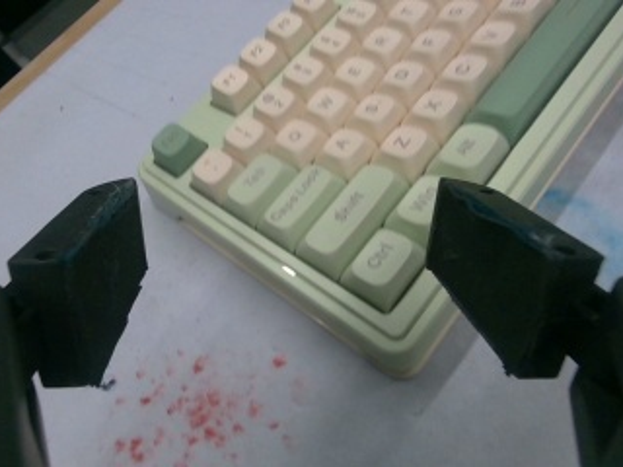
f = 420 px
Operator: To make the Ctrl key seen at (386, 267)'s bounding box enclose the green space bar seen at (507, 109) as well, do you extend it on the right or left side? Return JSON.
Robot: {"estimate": "right"}
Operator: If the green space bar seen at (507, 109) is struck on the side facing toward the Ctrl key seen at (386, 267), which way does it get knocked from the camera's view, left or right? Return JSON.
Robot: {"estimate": "right"}
